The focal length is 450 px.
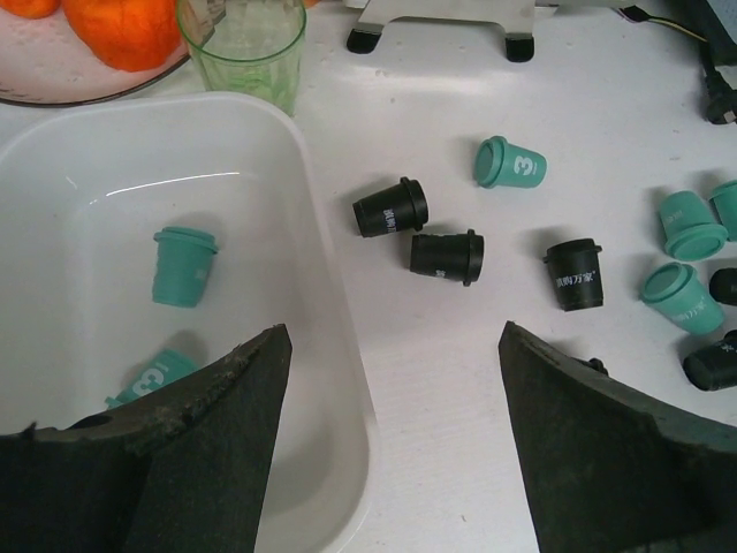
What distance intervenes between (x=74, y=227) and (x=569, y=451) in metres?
0.296

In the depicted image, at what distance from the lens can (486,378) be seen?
0.280m

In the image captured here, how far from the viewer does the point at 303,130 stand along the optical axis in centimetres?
32.4

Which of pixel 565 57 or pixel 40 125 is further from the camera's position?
pixel 565 57

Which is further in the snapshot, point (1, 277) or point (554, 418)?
point (1, 277)

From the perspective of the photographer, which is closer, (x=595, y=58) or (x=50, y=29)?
(x=50, y=29)

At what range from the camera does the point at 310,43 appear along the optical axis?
0.353 m

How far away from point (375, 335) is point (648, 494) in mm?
216

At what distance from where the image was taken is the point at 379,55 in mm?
356

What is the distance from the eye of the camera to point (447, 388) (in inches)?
10.81

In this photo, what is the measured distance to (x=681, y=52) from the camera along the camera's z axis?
1.306 feet

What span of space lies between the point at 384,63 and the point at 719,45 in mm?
279

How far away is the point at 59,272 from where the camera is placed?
261 millimetres

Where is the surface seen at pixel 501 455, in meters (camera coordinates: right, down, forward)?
(0.078, 0.105, 0.265)

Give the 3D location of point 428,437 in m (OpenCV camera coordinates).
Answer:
(0.035, 0.093, 0.264)

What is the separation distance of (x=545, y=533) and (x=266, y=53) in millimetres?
317

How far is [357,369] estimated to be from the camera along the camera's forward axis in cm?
20.8
